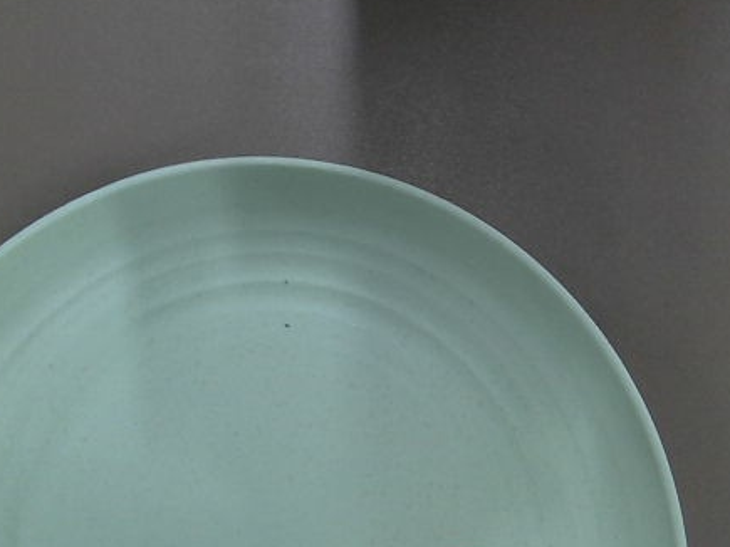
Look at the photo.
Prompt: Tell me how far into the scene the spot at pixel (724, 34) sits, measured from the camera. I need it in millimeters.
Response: 263 millimeters, roughly.

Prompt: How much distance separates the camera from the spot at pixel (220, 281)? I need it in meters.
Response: Roughly 0.240 meters from the viewpoint.

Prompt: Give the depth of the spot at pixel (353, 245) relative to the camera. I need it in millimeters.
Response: I'd estimate 238 millimeters.

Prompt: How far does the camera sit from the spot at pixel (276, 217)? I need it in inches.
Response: It's about 9.2 inches away.

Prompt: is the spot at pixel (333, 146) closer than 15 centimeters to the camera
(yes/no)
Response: no

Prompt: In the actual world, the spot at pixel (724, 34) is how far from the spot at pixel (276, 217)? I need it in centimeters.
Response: They're about 16.4 centimeters apart.

